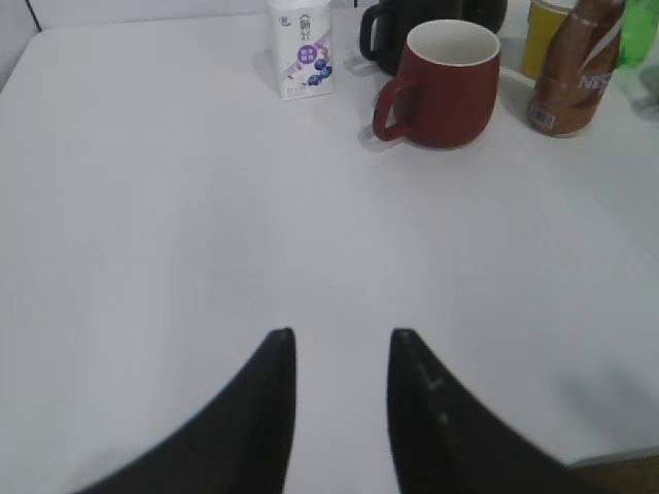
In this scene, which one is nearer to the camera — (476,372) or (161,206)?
(476,372)

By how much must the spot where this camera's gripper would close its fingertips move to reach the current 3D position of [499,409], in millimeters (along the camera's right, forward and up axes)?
(96, 176, -70)

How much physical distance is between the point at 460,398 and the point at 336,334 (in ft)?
0.818

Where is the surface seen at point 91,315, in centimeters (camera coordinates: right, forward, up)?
(-16.1, 34.5, -5.9)

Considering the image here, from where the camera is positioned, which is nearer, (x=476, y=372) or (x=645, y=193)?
(x=476, y=372)

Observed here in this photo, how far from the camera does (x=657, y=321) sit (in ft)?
1.099

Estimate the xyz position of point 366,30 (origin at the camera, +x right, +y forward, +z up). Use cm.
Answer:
(3.6, 50.1, 19.5)

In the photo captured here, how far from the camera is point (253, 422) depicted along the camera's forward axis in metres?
0.078

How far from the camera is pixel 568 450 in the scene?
28.0cm

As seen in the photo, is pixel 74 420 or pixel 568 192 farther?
pixel 568 192

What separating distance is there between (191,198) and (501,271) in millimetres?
253

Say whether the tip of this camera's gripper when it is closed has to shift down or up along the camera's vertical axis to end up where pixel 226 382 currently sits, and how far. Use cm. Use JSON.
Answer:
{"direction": "down", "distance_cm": 5.9}

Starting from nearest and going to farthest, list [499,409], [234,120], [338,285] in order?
[499,409] → [338,285] → [234,120]

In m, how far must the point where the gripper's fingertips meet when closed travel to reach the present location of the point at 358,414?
0.191

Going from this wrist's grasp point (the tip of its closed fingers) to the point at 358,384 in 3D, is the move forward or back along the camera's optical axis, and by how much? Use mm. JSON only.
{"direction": "forward", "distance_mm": 189}

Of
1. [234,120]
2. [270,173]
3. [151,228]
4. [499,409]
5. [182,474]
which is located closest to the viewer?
[182,474]

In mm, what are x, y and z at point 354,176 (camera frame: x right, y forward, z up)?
(22, 438, 45)

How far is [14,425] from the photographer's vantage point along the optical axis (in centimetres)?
29.5

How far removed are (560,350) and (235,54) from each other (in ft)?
1.508

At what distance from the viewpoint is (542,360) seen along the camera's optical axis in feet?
1.041

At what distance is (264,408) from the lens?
0.083m

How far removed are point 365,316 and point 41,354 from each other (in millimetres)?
209

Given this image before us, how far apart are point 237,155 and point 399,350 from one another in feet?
1.244

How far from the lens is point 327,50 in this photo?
19.29 inches

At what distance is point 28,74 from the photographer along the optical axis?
0.560 meters

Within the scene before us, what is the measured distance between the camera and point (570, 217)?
0.401 m

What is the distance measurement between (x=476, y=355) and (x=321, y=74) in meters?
0.315
